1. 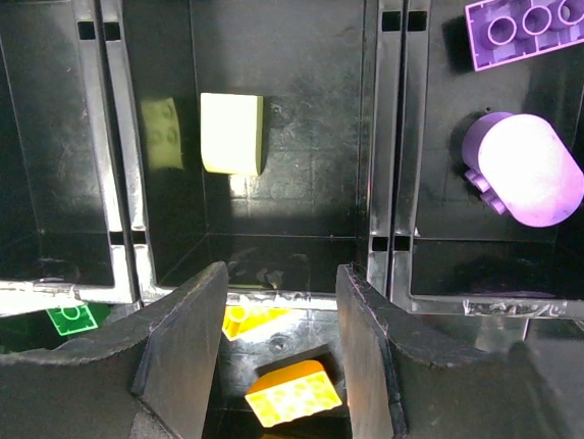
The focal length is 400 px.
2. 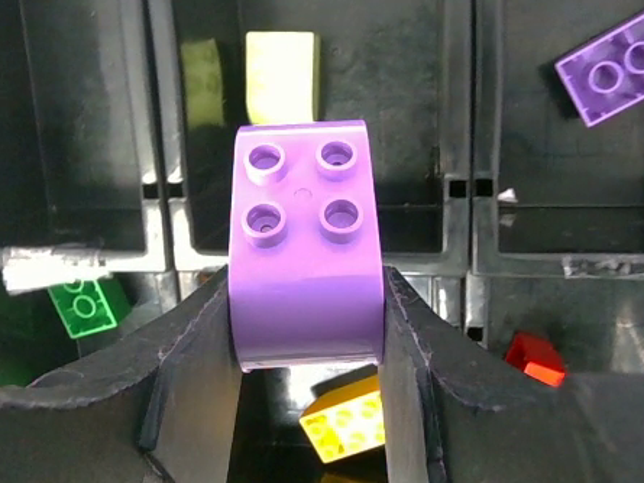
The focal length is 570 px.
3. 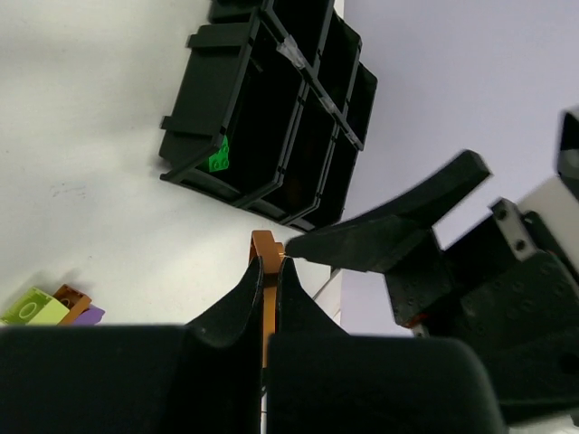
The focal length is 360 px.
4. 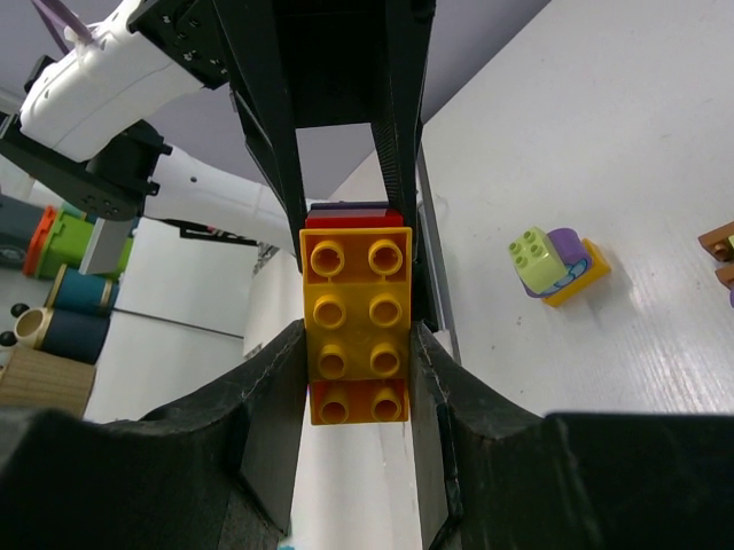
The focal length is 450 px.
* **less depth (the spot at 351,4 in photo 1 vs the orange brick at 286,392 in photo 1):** spot at 351,4 in photo 1
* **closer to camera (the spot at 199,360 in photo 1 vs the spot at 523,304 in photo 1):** spot at 199,360 in photo 1
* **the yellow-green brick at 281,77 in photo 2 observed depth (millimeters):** 264
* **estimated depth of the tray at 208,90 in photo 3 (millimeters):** 341
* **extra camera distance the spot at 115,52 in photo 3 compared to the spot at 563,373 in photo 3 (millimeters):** 187
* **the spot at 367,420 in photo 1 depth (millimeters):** 85
